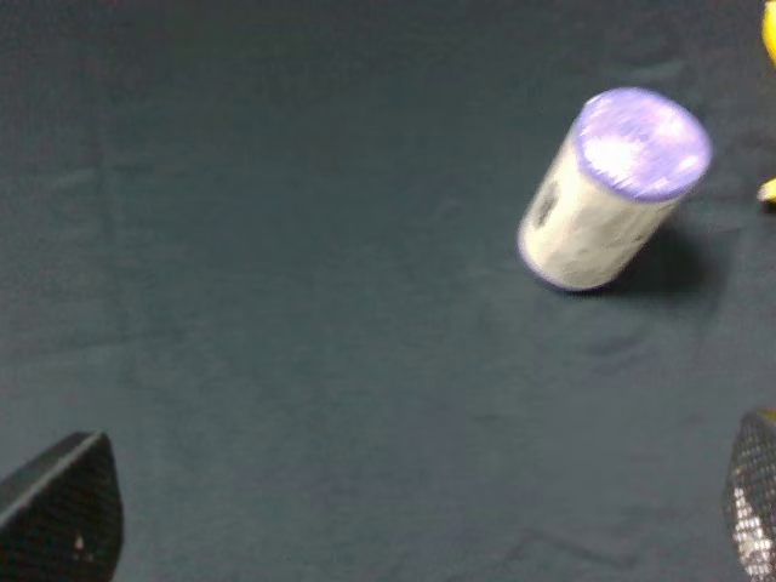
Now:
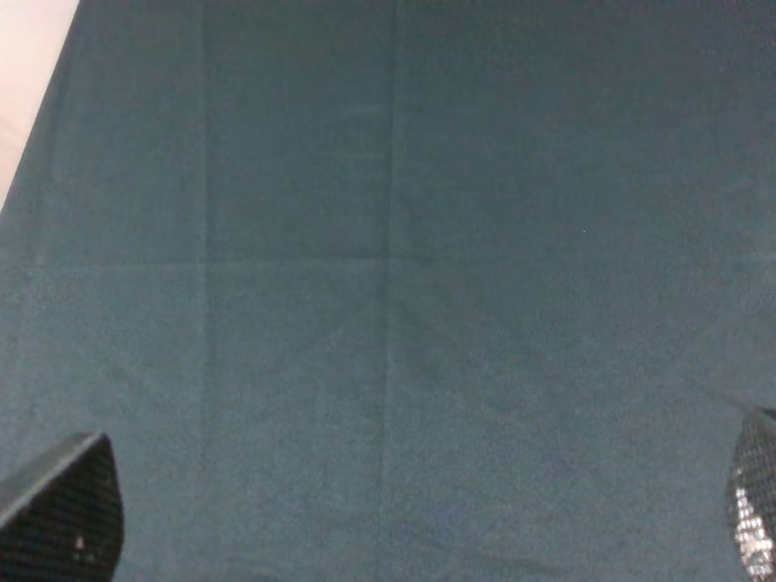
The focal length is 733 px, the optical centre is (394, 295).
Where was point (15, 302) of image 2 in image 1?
out of view
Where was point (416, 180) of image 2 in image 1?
[145, 248]
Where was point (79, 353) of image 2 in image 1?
out of view
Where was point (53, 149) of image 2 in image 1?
out of view
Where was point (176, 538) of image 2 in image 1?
out of view
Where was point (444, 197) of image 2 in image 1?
[178, 262]
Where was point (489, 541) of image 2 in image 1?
out of view
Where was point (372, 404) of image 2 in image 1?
[140, 500]
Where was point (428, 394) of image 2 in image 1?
[195, 476]
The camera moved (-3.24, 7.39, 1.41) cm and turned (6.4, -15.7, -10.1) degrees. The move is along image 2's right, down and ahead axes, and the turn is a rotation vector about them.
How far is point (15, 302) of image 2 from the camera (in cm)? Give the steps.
Match in image 1: out of view, so can't triangulate
Estimated depth ≈ 40.0 cm
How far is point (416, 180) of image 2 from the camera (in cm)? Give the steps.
Match in image 1: (145, 248)
Lens distortion: small
With the camera's turn undone = (145, 248) rotated by (-6.4, 15.7, 10.1) degrees = (359, 307)
Shift in y = 307 - 180 = 127 px
Pixels from centre = 307 - 295 = 12 px
Depth = (focal length × move down - pixels from centre × move ahead) / shift = (733 × 7.39 - 12 × 1.41) / 127 = (5416.87 - 16.92) / 127 = 5399.95 / 127 = 42.5 cm
